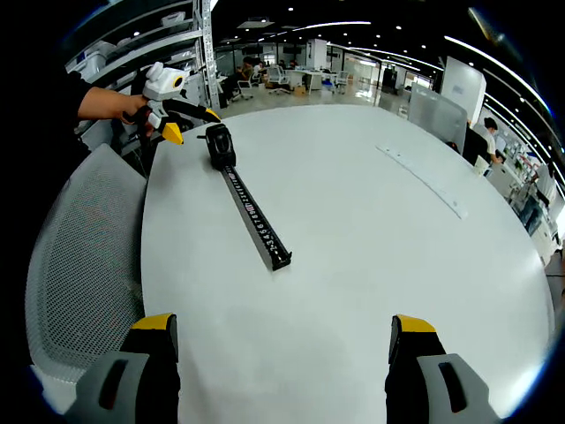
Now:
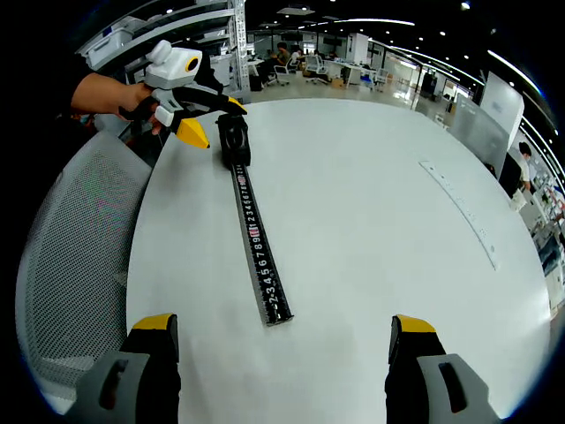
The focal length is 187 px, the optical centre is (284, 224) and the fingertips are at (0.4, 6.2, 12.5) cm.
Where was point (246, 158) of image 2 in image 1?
[233, 160]
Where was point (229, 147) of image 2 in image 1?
[219, 151]
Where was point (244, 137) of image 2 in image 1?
[229, 142]
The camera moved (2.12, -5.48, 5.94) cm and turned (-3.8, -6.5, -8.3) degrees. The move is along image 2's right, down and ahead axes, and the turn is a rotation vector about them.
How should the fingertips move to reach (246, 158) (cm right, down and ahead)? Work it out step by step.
Same point in image 1: (233, 160)
Lens distortion: too large to triangulate
Depth: about 29.3 cm
Right of the camera: about -6.3 cm
Down from the camera: about -11.0 cm
Offset = (right, down, depth) - fingertips = (-6.3, -11.0, 29.3) - (0.4, 6.2, 12.5) = (-6.7, -17.2, 16.8) cm
Between the fingers? no
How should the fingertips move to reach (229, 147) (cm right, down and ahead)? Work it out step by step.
Same point in image 1: (219, 151)
Lens distortion: too large to triangulate
Depth: about 27.8 cm
Right of the camera: about -9.0 cm
Down from the camera: about -12.7 cm
Offset = (right, down, depth) - fingertips = (-9.0, -12.7, 27.8) - (0.4, 6.2, 12.5) = (-9.4, -18.9, 15.3) cm
Between the fingers? no
